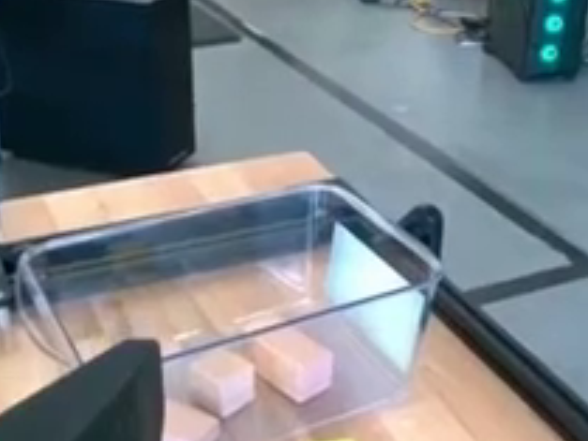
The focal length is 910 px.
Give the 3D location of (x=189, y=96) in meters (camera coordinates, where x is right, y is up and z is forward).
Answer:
(-0.317, 0.376, 2.773)

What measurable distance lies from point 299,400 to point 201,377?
0.069 metres

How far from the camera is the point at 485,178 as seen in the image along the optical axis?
111.29 inches

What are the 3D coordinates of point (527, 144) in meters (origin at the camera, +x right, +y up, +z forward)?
(0.787, 0.256, 3.070)

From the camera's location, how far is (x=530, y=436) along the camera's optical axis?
0.580 meters

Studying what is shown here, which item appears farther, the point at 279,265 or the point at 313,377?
the point at 279,265

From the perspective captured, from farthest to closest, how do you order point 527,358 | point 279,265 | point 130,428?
point 279,265 → point 527,358 → point 130,428

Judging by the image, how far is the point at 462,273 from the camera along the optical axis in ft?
7.553

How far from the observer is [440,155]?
2.971 m

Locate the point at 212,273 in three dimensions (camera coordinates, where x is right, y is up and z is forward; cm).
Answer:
(-6.8, -4.4, 75.1)

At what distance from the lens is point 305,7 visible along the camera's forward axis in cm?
446.4

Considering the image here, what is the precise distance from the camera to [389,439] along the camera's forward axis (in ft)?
1.884

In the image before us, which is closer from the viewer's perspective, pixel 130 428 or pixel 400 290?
pixel 130 428

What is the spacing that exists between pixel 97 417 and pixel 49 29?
2613 millimetres

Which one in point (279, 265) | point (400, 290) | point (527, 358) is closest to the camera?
point (400, 290)

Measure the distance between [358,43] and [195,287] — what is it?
341.5 centimetres

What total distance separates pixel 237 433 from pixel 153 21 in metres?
2.055

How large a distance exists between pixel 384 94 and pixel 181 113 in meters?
1.020

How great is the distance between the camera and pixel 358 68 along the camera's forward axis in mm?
3718

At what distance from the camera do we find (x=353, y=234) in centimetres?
65.5

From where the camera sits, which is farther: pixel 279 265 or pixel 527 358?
pixel 279 265

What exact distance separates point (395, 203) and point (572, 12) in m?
1.463

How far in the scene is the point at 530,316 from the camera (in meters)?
2.144
